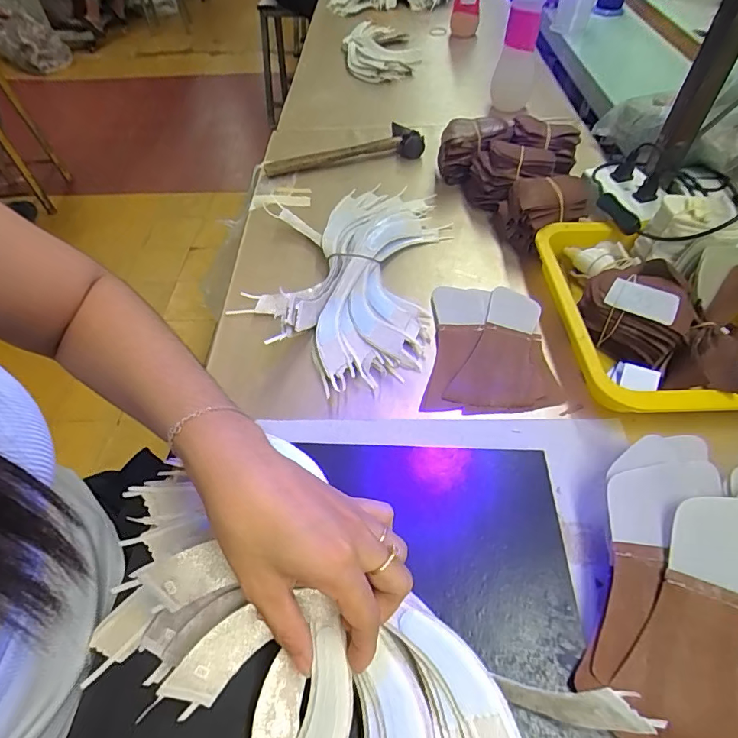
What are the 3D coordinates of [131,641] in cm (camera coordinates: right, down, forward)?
(-14.9, 17.1, 28.3)

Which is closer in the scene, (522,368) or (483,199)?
(522,368)

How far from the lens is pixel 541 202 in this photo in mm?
512

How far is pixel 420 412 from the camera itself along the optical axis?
41.5 centimetres

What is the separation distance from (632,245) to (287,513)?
19.31 inches

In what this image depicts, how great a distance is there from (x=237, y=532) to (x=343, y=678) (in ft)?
0.35

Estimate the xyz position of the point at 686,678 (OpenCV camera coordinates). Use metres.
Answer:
(0.188, 0.183, 0.267)

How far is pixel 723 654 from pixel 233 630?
288mm

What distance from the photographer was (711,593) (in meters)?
0.28

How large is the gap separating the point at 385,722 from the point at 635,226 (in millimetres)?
521

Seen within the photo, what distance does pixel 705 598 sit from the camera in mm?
280

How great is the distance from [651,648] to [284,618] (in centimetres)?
22.4

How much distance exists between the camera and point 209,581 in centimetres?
25.5

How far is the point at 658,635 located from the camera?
277 mm

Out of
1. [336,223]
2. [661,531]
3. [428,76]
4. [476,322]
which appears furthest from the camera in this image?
[428,76]

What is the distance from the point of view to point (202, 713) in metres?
0.26

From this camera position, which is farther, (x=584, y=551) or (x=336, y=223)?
(x=336, y=223)

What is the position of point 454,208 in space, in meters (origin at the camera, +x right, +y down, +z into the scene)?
(0.115, -0.217, 0.609)

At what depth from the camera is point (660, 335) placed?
1.300ft

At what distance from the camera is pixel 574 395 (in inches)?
16.63

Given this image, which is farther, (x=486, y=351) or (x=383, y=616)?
(x=486, y=351)

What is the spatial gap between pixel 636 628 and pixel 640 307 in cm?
25.9

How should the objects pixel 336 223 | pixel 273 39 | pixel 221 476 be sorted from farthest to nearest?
pixel 273 39 > pixel 336 223 > pixel 221 476
